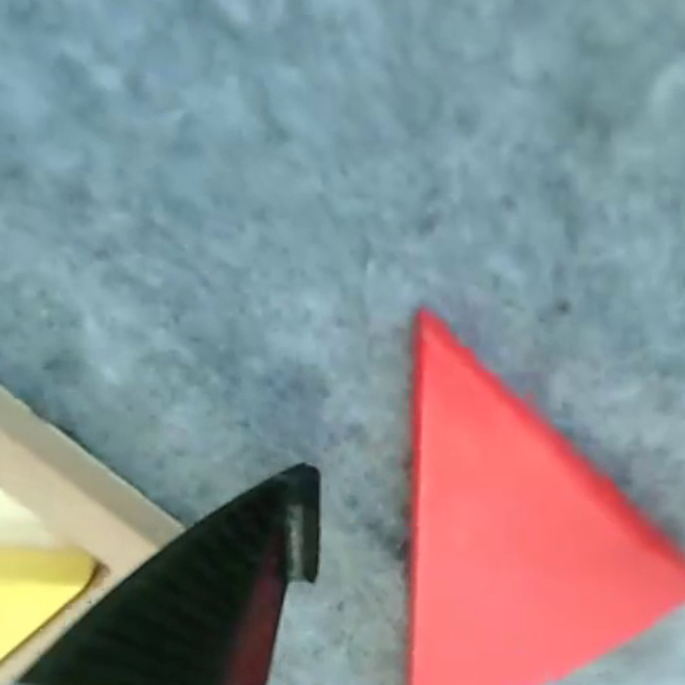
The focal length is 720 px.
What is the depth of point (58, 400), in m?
0.119
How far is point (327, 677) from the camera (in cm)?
14.3
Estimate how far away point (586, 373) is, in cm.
11.5
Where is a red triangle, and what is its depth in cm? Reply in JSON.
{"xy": [541, 572], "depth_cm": 12.3}
